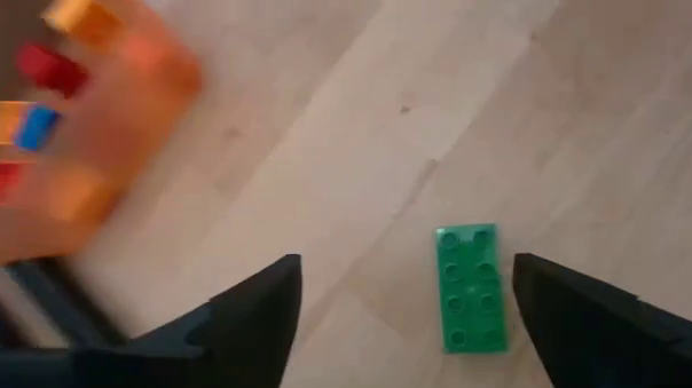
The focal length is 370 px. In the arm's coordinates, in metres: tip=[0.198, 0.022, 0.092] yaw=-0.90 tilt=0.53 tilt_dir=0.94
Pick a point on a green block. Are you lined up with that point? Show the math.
Green block: at (470, 287)
Where the gripper would land: (416, 271)
Gap right in the picture ≈ 0.028 m
Gap up in the picture ≈ -0.008 m
Picture right, in the arm's axes = (cos(yaw), sin(yaw)) = (cos(-0.90), sin(-0.90)) = (0.622, -0.783)
Picture up, in the arm's axes = (-sin(yaw), cos(yaw)) = (0.783, 0.622)
Move = gap right × picture right + gap up × picture up = 0.028 × (0.622, -0.783) + (-0.008) × (0.783, 0.622) = (0.011, -0.027) m
Target = tip + move = (0.198, 0.022) + (0.011, -0.027) = (0.209, -0.005) m
Distance to move = √(0.011² + (-0.027)²) = 0.029 m
Lined up (within 0.02 m)? 0.029 ≥ 0.02, so no
